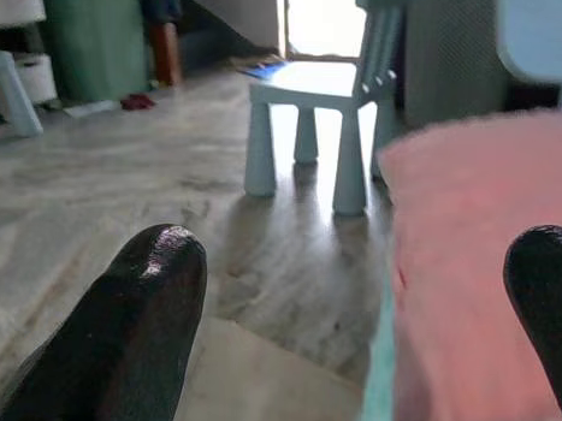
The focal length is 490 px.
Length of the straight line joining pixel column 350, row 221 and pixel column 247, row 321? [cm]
about 40.5 centimetres
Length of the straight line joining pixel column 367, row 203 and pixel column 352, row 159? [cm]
about 13.2 centimetres
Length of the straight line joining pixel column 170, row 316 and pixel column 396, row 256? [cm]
about 17.1 centimetres
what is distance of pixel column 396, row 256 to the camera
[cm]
about 23.7 centimetres
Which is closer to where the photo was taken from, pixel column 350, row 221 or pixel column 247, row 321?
pixel column 247, row 321
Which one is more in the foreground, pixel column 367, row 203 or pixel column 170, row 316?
pixel column 170, row 316
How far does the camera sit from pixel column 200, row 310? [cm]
about 10.6 centimetres
